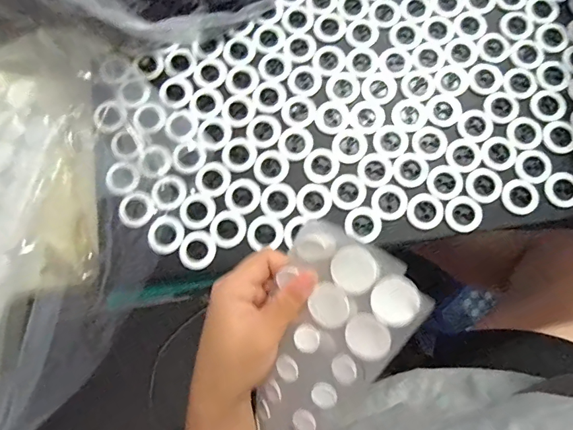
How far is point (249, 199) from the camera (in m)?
0.331
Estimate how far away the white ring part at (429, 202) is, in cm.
33.2
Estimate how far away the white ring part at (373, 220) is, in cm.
32.8
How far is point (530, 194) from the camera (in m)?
0.331
